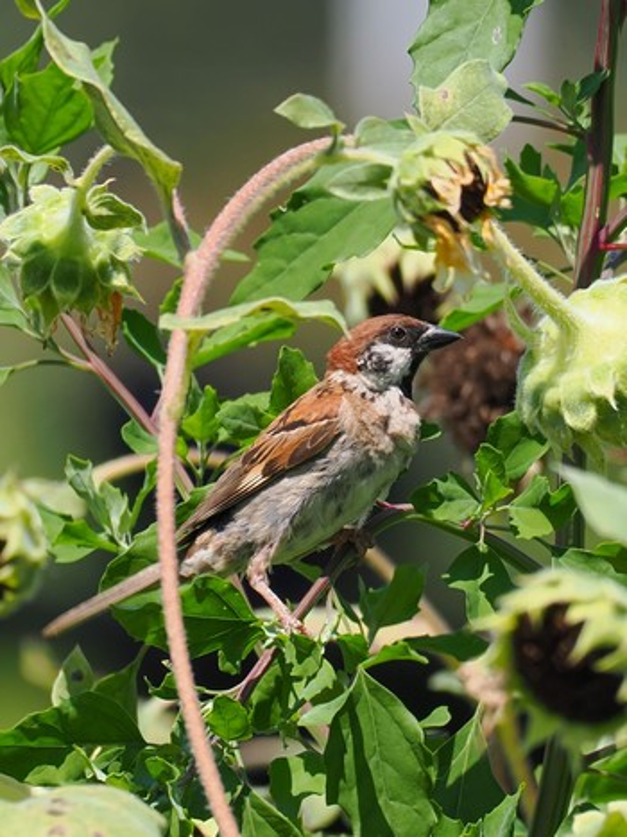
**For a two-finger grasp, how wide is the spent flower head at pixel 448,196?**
1.2 inches.

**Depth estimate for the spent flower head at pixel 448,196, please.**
26.9 inches.

